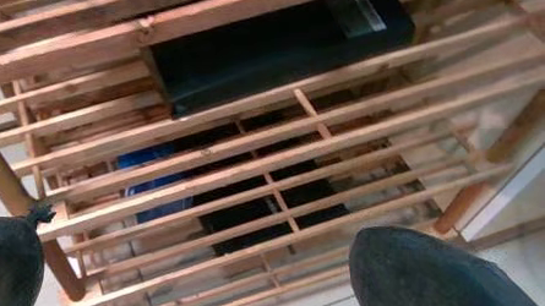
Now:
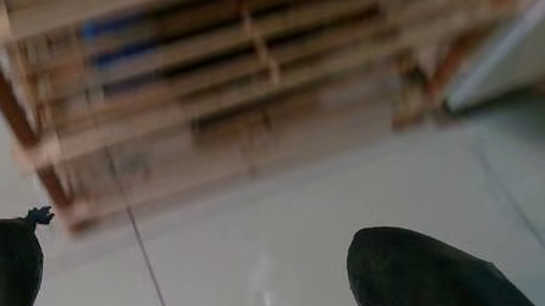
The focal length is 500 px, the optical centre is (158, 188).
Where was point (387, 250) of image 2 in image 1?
on the gripper
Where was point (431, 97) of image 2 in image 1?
[448, 224]
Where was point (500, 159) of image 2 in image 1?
hidden
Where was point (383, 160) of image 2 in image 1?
hidden
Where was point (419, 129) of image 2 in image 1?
hidden
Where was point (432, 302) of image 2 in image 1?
on the gripper
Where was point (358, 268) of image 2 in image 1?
on the gripper
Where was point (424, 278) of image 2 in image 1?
on the gripper
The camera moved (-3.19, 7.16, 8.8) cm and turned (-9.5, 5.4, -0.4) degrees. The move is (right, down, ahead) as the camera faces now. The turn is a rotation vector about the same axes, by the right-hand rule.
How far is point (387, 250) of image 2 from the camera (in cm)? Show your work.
In image 1: it moves with the camera, so can't triangulate
Depth by eye: about 8.8 cm
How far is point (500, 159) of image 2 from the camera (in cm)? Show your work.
In image 1: hidden, so can't triangulate
Depth by eye: about 82.0 cm
